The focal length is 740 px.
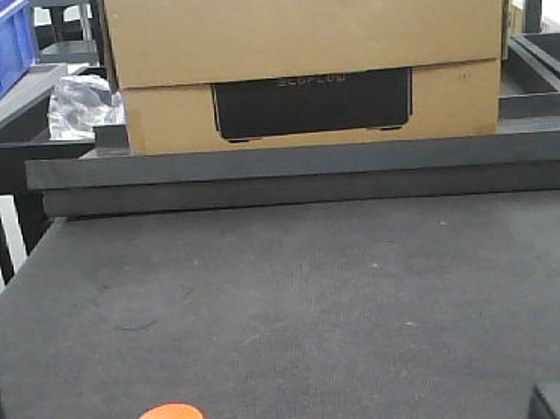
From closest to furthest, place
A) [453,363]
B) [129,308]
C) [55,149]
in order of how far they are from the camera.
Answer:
[453,363]
[129,308]
[55,149]

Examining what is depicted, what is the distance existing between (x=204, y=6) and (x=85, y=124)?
1.946 ft

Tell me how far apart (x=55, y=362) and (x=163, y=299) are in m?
0.130

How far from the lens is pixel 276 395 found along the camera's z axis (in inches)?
23.71

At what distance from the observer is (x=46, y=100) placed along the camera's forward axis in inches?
61.74

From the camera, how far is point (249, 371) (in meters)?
0.635

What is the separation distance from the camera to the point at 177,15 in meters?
0.867

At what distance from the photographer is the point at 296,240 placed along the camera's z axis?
855 mm

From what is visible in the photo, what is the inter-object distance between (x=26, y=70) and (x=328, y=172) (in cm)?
116.1

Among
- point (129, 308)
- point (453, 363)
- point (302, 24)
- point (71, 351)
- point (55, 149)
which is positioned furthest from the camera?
point (55, 149)

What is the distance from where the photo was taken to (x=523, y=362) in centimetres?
62.3

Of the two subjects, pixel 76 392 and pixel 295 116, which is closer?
pixel 76 392

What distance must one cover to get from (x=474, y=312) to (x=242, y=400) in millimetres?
235

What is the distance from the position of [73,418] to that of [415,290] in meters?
0.341

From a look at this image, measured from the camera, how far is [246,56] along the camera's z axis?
88.7cm

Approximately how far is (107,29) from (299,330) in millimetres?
428

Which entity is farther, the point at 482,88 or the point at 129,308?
the point at 482,88

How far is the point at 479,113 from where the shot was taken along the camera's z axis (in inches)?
36.69

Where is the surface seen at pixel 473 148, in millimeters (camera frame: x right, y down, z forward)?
(231, -73, 906)

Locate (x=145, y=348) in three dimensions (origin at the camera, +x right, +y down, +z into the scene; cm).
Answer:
(-12.2, 12.7, 68.0)

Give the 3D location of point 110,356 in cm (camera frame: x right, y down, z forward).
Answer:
(-15.2, 13.3, 67.2)

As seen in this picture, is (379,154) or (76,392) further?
(379,154)

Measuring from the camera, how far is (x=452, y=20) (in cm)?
87.6
